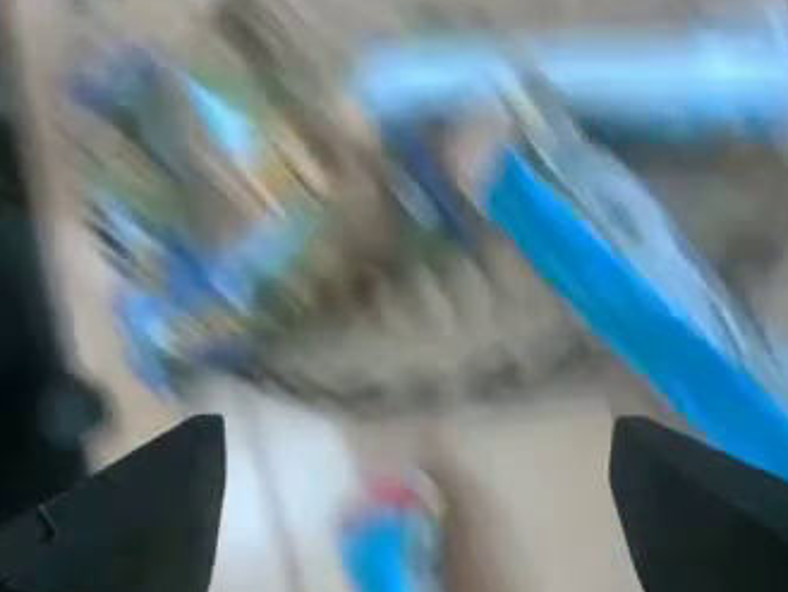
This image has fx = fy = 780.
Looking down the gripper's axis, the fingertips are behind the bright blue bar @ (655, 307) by eight centimetres.
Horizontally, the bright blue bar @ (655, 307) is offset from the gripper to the right.
